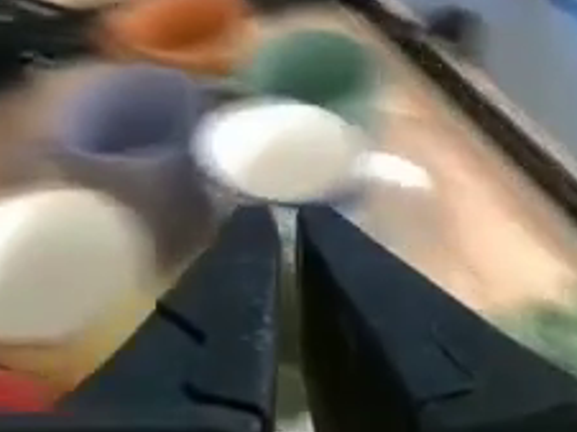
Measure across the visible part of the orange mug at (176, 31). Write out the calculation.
Actual span: about 9.8 cm
Endpoints: (103, 31), (251, 31)
Apparent span = 251 - 103 = 148 px
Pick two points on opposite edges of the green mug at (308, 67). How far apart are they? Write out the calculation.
Actual span: about 8.1 cm
Endpoints: (257, 52), (379, 89)
Apparent span = sqrt((379 - 257)^2 + (89 - 52)^2) = 127 px
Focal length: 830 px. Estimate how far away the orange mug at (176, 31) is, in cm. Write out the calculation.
Depth = focal length * actual span / apparent span = 830 * 9.8 / 148 = 55.0 cm
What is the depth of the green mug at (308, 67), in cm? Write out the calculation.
Depth = focal length * actual span / apparent span = 830 * 8.1 / 127 = 52.9 cm
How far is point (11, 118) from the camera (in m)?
0.70
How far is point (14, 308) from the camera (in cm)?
33.9
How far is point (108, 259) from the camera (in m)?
0.36
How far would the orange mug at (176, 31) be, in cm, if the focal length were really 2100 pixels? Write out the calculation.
Depth = focal length * actual span / apparent span = 2100 * 9.8 / 148 = 139.1 cm
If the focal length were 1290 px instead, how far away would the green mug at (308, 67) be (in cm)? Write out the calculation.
Depth = focal length * actual span / apparent span = 1290 * 8.1 / 127 = 82.3 cm
